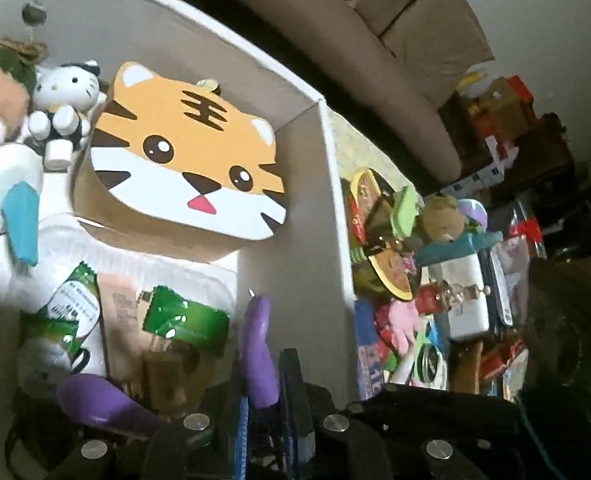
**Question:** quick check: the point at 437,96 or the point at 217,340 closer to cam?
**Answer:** The point at 217,340

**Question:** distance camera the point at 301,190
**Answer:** Approx. 234 millimeters

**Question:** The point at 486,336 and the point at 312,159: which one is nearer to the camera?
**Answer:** The point at 312,159

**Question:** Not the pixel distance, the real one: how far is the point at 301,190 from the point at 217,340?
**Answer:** Approx. 117 millimeters

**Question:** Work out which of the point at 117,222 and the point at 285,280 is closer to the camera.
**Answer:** The point at 117,222

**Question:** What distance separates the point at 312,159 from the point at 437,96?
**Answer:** Approx. 1587 millimeters

